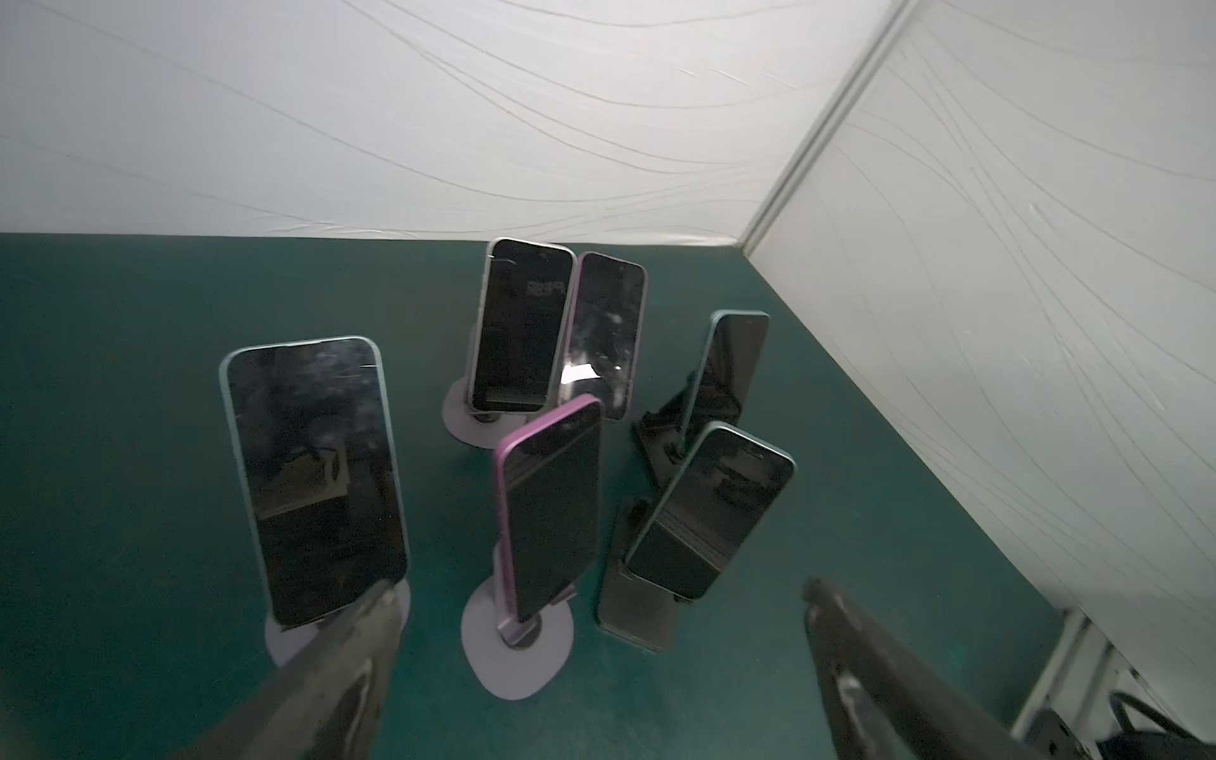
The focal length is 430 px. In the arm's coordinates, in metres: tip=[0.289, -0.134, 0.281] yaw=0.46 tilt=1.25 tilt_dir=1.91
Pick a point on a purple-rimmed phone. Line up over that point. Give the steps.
Purple-rimmed phone: at (546, 460)
Where the gripper would land: (453, 736)
Error right in the image ≈ 0.007 m
Error up in the image ≈ 0.096 m
Image right, in the arm's axes = (cos(yaw), sin(yaw)) = (cos(0.46), sin(0.46)) = (0.896, 0.444)
Image up, in the arm's axes = (-sin(yaw), cos(yaw)) = (-0.444, 0.896)
Move = error right * image right + error up * image up = 0.007 * (0.896, 0.444) + 0.096 * (-0.444, 0.896) = (-0.036, 0.089) m
Target = tip + move = (0.289, -0.134) + (-0.036, 0.089) = (0.253, -0.045) m
Distance to move = sqrt((-0.036)^2 + 0.089^2) = 0.096 m
Lined up to begin with (within 0.02 m)? 0.096 >= 0.02, so no
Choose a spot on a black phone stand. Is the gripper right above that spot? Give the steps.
Black phone stand: at (635, 608)
Where the gripper would land: (453, 736)
Error right in the image ≈ 0.133 m
Error up in the image ≈ 0.083 m
Image right, in the arm's axes = (cos(yaw), sin(yaw)) = (cos(0.46), sin(0.46)) = (0.896, 0.444)
Image up, in the arm's axes = (-sin(yaw), cos(yaw)) = (-0.444, 0.896)
Move = error right * image right + error up * image up = 0.133 * (0.896, 0.444) + 0.083 * (-0.444, 0.896) = (0.082, 0.133) m
Target = tip + move = (0.289, -0.134) + (0.082, 0.133) = (0.371, -0.001) m
Distance to move = sqrt(0.082^2 + 0.133^2) = 0.156 m
Lined up (within 0.02 m)? 0.156 >= 0.02, so no
